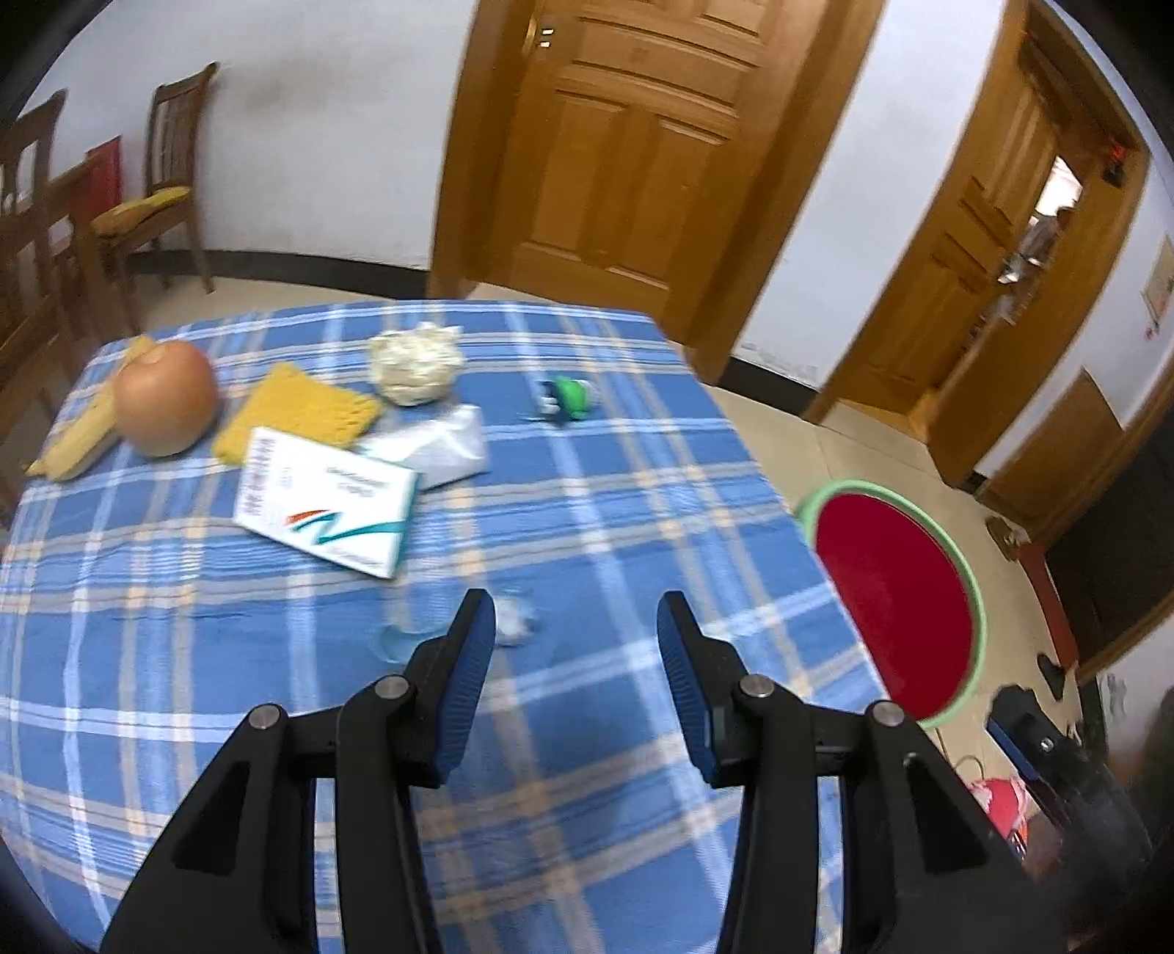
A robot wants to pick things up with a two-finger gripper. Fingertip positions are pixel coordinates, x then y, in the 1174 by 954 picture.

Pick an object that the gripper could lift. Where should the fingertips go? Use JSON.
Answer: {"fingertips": [[519, 419], [601, 390]]}

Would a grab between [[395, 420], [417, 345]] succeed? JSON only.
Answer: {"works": true}

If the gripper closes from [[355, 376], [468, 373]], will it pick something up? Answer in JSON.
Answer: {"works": true}

